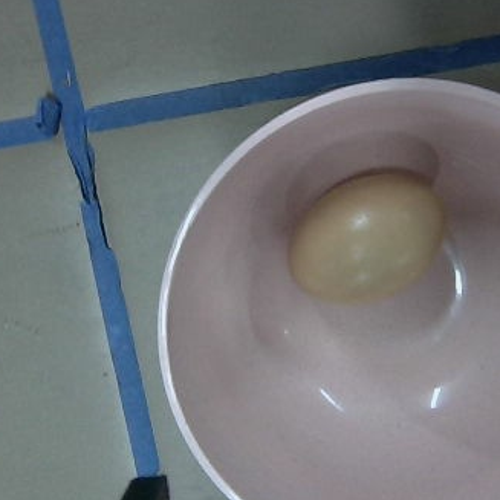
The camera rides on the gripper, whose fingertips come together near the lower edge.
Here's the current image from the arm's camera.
<question>To aim straight at the egg, how far up or down in the tool frame should the gripper travel in cm? Answer in a sentence.</question>
<answer>Go 4.8 centimetres up.</answer>
<question>Along the tool's pointing axis, how far past the tip is the pink bowl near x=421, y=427 in cm? Tell me briefly.</question>
<answer>The pink bowl: 10.5 centimetres.</answer>
<question>Tell me the along-axis distance from the gripper's tips to the egg. [cm] Tell me briefly.</question>
<answer>Something like 9.0 centimetres.</answer>
<question>Could you tell me how far to the left or right the pink bowl is from the fingers in cm? Tell me briefly.</question>
<answer>Roughly 2.3 centimetres to the right.</answer>
